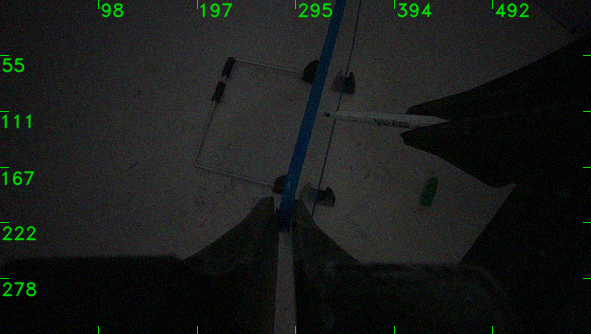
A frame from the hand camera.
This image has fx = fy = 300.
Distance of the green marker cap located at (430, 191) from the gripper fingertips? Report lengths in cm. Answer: 29.9
